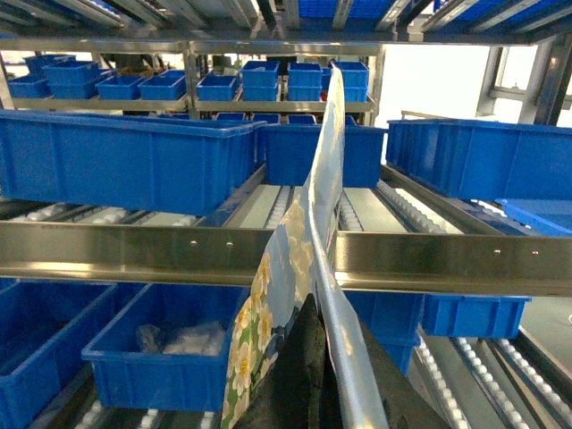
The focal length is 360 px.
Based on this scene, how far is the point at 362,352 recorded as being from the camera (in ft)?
0.222

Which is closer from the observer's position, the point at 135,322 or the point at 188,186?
the point at 188,186

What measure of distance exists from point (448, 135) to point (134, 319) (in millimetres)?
1029

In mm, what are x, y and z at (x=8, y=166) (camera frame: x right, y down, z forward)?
(-564, -113, 698)

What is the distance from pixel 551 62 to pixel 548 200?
2.209ft

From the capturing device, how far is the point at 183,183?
0.683m

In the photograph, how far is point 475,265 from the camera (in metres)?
0.556

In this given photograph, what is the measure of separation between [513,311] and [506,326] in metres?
0.057

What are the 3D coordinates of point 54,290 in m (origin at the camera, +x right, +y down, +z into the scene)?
(-0.845, 0.235, 1.250)

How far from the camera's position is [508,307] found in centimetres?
115.6

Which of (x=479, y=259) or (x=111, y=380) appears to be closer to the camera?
(x=479, y=259)

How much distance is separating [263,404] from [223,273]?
1.653ft

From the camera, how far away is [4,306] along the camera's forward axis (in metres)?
1.151

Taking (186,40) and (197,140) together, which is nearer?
(197,140)

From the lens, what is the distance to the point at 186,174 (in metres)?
0.676

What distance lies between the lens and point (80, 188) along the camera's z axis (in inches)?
27.70

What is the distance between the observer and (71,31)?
48.99 inches

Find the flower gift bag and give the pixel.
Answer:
(269, 298)
